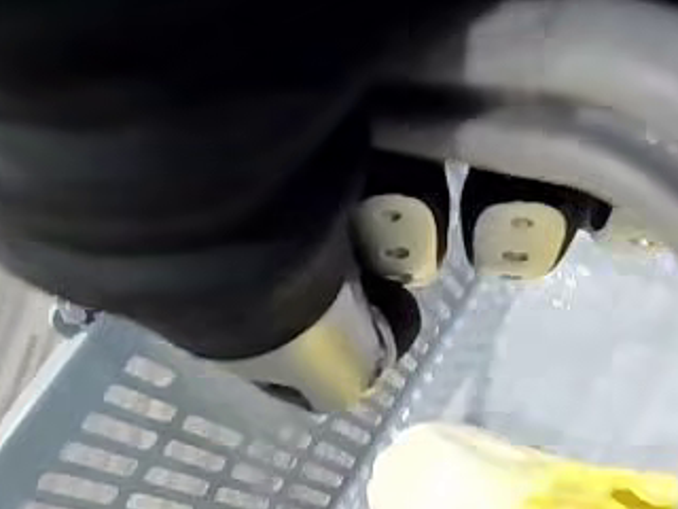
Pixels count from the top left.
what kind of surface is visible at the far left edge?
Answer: A beige, faintly streaked surface.
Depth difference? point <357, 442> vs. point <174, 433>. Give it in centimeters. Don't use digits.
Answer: Seven centimetres.
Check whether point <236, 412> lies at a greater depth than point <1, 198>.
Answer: Yes.
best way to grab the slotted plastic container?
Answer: Pinch its rim or side wall.
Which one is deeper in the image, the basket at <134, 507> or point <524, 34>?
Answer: The basket at <134, 507>.
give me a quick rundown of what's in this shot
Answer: A large dark shape fills the upper left, with cream pads with small dark holes next to it. Below is a pale blue-grey plastic basket with slotted sides, and a white and yellow item is at the lower right. A blurry grey curved shape runs across the upper right.
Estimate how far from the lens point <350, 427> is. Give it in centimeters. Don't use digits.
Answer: Thirty-six centimetres.
